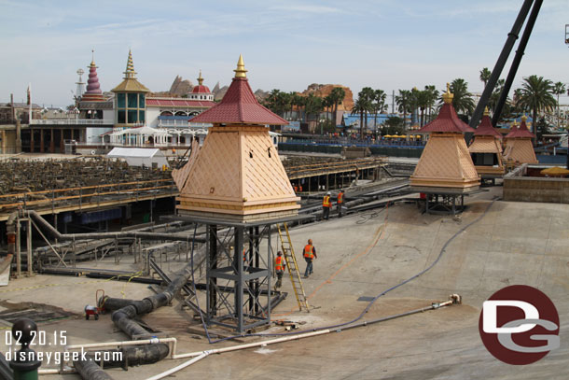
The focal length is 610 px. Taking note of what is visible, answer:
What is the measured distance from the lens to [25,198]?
28891mm

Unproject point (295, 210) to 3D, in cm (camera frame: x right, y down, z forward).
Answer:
(32, 61, 1831)

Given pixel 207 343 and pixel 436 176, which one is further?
pixel 436 176

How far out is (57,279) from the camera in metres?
23.9

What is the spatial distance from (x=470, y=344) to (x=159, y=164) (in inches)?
1927

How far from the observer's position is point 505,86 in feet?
178

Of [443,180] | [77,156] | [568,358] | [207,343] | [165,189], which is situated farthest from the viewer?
[77,156]

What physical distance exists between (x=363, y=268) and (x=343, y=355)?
1000 centimetres

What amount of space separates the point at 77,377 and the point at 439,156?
74.3ft

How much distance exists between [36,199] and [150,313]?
16408 millimetres

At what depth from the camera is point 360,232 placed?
1149 inches

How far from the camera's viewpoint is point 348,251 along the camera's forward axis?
26.6 meters

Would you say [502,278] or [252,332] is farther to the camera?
[502,278]

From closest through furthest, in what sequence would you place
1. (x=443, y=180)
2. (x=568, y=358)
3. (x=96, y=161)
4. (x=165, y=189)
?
(x=568, y=358), (x=443, y=180), (x=165, y=189), (x=96, y=161)

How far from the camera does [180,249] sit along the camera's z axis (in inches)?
1099

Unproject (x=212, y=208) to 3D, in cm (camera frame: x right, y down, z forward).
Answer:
(-207, 53, 1748)

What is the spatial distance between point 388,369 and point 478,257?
13850 millimetres

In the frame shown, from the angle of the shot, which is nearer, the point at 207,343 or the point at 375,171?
the point at 207,343

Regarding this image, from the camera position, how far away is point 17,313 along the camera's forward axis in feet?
61.1

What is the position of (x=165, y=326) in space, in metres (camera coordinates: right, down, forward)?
(-3.48, 3.99, 17.91)

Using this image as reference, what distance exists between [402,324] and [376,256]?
8.50 meters

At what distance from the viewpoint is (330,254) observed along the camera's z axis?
1038 inches

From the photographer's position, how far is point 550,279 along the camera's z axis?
22.6 meters
